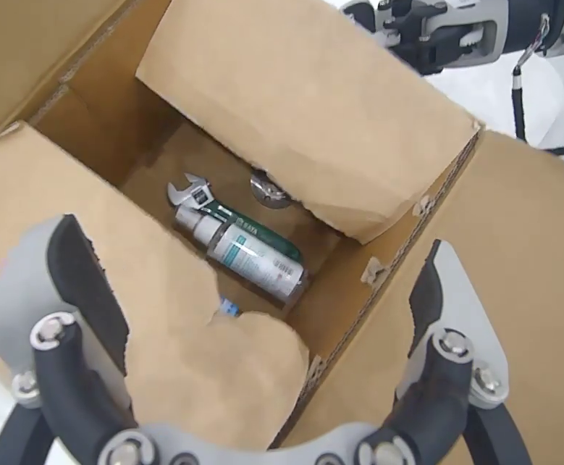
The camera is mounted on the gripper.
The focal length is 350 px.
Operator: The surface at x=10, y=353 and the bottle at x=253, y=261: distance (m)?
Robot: The distance separating the surface at x=10, y=353 and the bottle at x=253, y=261 is roughly 0.240 metres.
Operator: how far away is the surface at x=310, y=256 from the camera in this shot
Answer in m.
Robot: The estimated depth of the surface at x=310, y=256 from the camera is 0.358 metres.
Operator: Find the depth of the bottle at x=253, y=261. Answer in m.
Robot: The distance from the camera to the bottle at x=253, y=261 is 0.313 metres.
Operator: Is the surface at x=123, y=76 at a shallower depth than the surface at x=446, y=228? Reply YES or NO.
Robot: NO
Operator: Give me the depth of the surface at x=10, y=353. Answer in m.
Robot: The range from the camera to the surface at x=10, y=353 is 0.076 metres.
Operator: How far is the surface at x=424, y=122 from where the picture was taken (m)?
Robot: The camera's distance to the surface at x=424, y=122 comes out to 0.243 metres.
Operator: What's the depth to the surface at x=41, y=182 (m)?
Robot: The surface at x=41, y=182 lies at roughly 0.188 metres from the camera.
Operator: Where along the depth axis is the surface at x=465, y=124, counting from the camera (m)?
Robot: The depth at the surface at x=465, y=124 is 0.238 metres.
